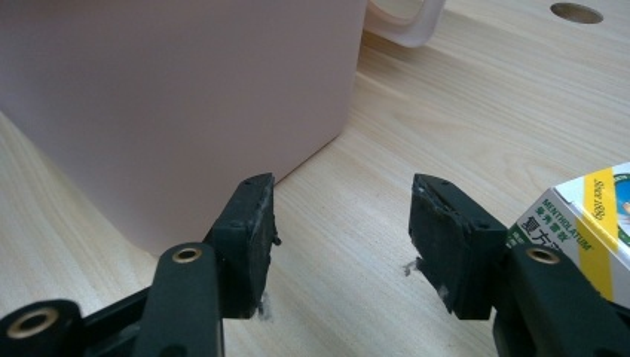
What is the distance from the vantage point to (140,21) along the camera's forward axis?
8.4 centimetres

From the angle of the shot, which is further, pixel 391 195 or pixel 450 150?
pixel 450 150

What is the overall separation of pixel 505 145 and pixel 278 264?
16.7cm

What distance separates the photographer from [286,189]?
0.185m

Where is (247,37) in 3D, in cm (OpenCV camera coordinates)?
(-2.4, -4.9, 11.4)

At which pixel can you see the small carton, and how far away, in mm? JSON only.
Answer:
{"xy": [593, 223], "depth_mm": 103}

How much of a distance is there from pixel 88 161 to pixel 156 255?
66mm

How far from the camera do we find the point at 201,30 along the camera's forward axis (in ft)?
0.324

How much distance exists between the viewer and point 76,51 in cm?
7.8

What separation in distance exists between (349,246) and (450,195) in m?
0.086

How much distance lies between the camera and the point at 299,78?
5.82 inches

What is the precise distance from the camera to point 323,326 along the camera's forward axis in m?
0.140

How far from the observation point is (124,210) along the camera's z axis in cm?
12.2

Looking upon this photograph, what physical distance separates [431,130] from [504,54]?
0.439 ft

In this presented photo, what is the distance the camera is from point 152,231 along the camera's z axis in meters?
0.137

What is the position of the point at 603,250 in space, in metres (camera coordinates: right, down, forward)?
(0.091, 0.023, 0.101)

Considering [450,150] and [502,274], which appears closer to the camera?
[502,274]

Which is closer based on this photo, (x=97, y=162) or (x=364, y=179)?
(x=97, y=162)
